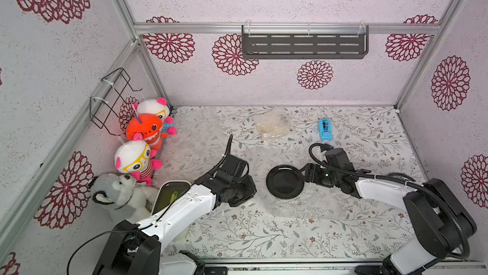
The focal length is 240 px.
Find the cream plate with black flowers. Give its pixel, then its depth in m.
(271, 123), 1.117 m
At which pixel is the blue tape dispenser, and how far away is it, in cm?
(325, 126), 110.6 cm
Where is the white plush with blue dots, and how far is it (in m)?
(158, 107), 0.959 m
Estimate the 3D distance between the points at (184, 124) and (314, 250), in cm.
79.5
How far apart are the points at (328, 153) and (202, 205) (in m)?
0.407
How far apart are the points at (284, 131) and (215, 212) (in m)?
0.451
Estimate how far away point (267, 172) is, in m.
0.993
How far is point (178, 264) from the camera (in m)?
0.580
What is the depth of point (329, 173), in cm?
80.8
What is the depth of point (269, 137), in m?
1.080
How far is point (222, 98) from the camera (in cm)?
124.7
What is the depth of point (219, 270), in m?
0.769
